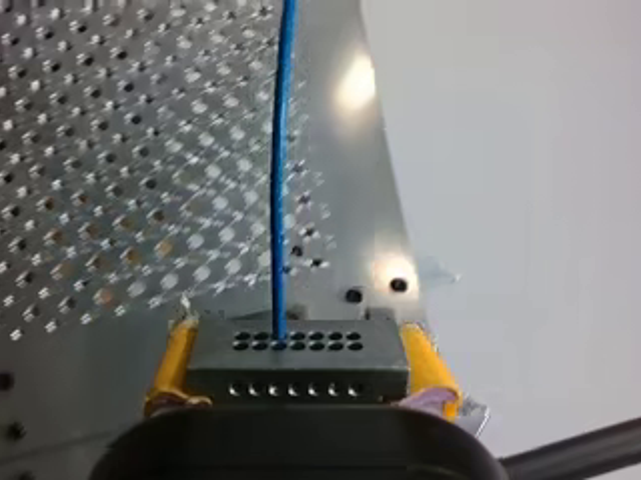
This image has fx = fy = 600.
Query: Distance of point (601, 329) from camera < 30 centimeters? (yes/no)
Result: No.
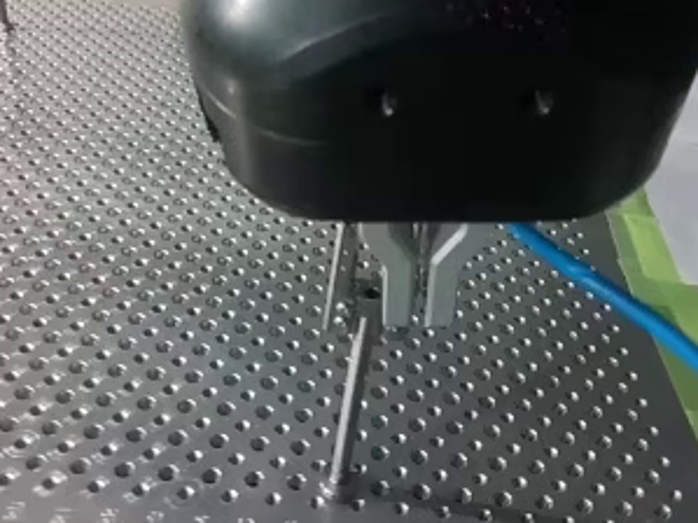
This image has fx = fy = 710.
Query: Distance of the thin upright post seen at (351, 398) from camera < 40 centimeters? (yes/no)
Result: Yes.
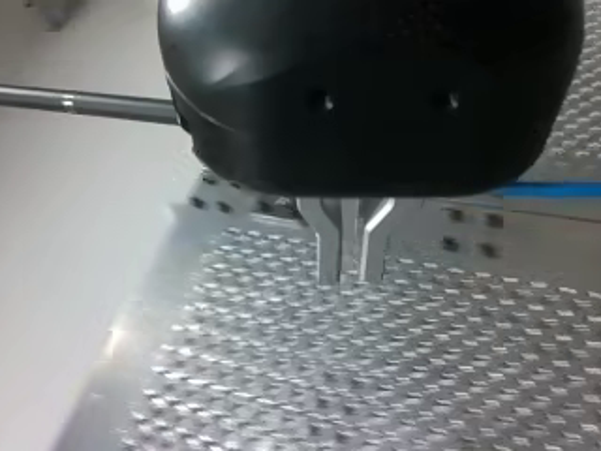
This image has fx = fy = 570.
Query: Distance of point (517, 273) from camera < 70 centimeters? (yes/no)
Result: Yes.
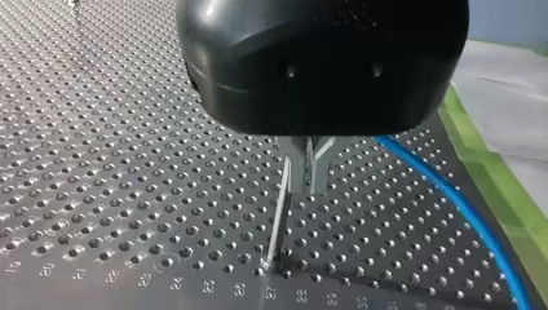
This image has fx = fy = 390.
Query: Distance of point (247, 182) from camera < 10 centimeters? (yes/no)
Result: No.
